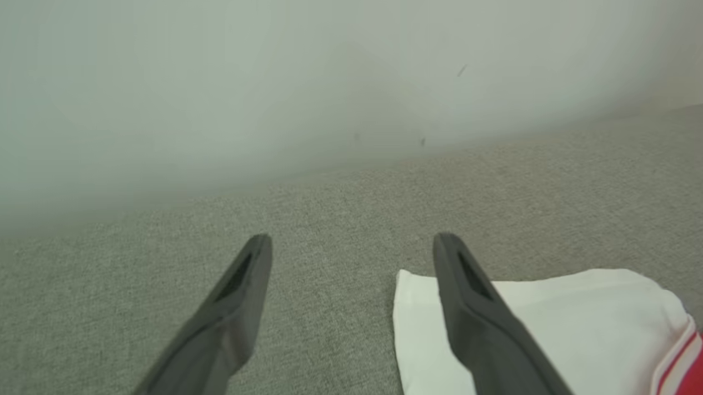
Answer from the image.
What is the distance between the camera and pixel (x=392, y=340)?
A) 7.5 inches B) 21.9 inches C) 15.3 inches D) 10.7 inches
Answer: A
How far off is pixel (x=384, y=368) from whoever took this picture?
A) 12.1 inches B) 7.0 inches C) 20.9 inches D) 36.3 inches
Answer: B
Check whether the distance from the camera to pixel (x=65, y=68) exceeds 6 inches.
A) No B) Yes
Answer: B
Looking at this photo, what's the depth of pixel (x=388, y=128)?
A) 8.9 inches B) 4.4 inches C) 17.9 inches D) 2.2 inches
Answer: C
